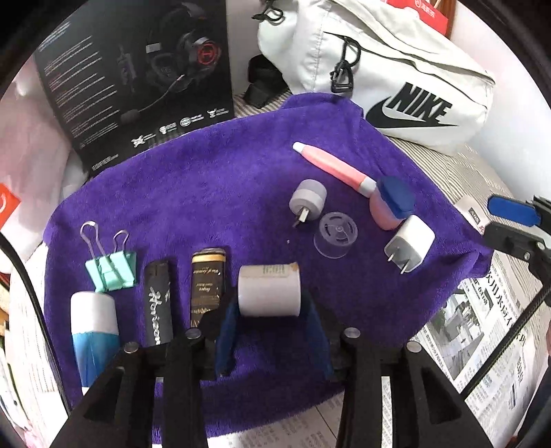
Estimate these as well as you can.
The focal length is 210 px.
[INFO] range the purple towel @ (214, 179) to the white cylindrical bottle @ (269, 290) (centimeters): 12
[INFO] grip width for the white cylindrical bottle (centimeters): 3
